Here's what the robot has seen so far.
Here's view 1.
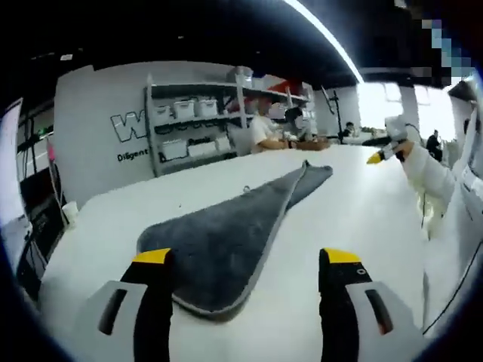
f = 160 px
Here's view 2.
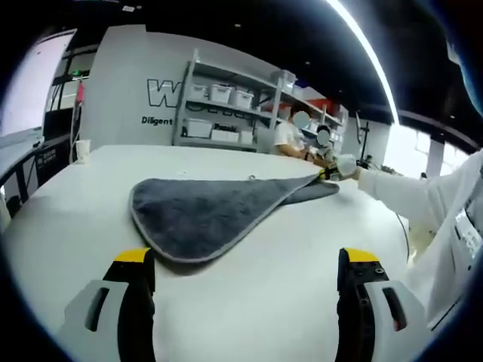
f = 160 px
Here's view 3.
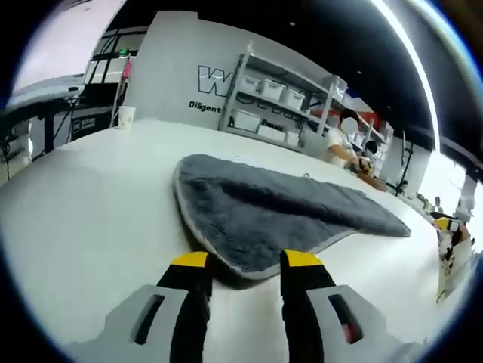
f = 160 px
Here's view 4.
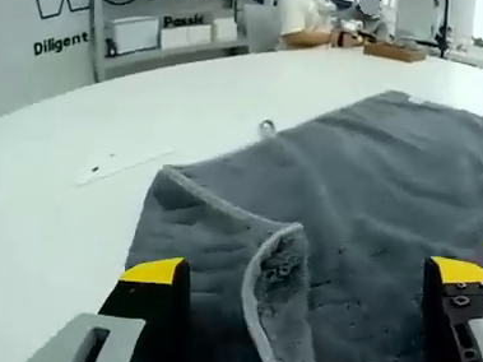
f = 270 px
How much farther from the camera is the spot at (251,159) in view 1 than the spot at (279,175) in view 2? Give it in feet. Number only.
1.5
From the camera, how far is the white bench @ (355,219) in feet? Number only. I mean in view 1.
0.9
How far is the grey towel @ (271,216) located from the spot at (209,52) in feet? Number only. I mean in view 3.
9.3
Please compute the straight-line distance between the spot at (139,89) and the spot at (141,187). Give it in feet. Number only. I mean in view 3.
8.7
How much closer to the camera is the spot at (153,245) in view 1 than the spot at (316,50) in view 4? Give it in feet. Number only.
3.0
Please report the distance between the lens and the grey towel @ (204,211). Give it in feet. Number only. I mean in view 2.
0.9
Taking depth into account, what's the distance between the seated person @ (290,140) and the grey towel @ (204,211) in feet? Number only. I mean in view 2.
5.1
